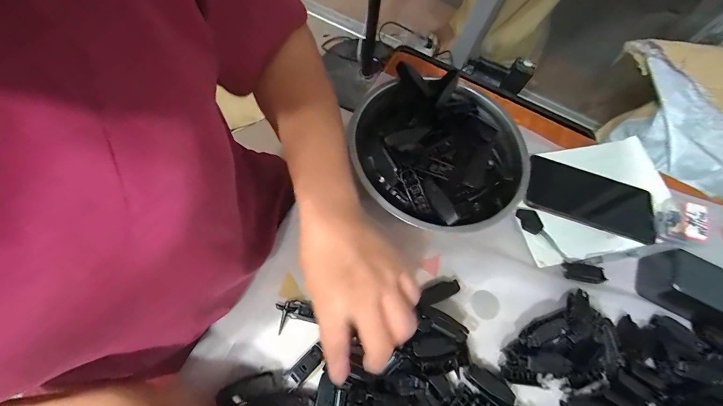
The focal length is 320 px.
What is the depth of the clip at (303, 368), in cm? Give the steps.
Opposite edges: (287, 384), (322, 350)
True size ~ 4.6 cm
Apparent size = sqrt((322 - 287)**2 + (384 - 350)**2) = 49 px
Depth = focal length * true size / apparent size = 320 * 4.6 / 49 = 30.0 cm
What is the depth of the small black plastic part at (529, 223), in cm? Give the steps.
Opposite edges: (521, 208), (535, 235)
True size ~ 3.8 cm
Apparent size = sqrt((535 - 521)**2 + (235 - 208)**2) = 30 px
Depth = focal length * true size / apparent size = 320 * 3.8 / 30 = 40.5 cm
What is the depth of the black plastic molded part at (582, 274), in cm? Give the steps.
Opposite edges: (563, 271), (607, 279)
True size ~ 5.2 cm
Apparent size = sqrt((607 - 563)**2 + (279 - 271)**2) = 45 px
Depth = focal length * true size / apparent size = 320 * 5.2 / 45 = 37.0 cm
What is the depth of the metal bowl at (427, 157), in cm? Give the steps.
Opposite edges: (347, 146), (526, 146)
True size ~ 20.9 cm
Apparent size = 526 - 347 = 179 px
Depth = focal length * true size / apparent size = 320 * 20.9 / 179 = 37.4 cm
